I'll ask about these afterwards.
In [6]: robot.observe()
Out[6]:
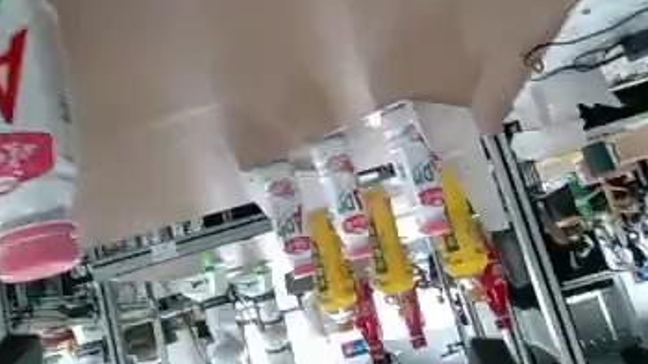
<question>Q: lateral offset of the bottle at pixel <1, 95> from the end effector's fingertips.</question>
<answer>5.6 inches left</answer>
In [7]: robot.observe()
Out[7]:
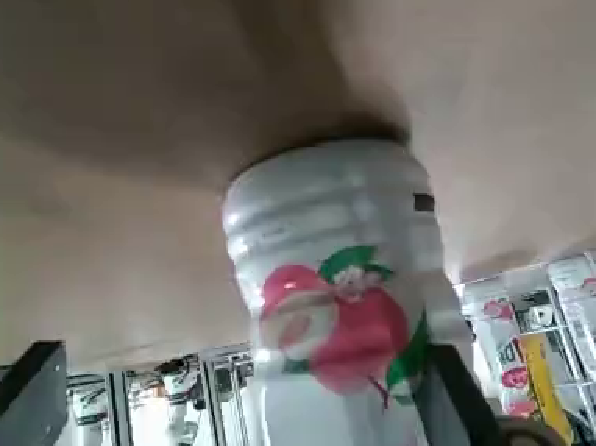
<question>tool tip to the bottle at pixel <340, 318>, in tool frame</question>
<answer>0.9 inches right, 0.4 inches up and 0.1 inches back</answer>
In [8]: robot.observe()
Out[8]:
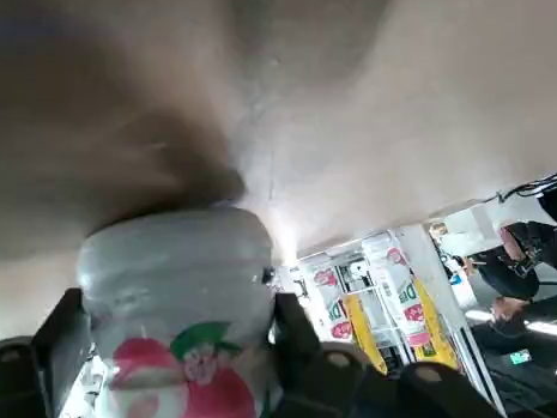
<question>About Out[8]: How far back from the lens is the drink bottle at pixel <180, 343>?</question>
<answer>4.3 inches</answer>
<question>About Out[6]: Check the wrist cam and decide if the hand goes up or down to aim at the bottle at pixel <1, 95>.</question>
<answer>up</answer>
